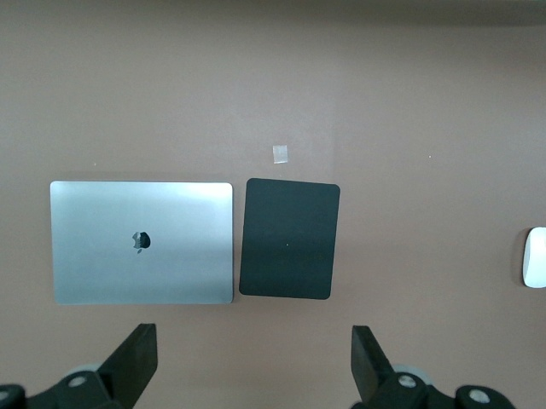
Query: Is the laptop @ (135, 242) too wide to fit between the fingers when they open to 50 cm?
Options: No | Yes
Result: No
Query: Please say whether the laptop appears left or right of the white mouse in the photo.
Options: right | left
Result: left
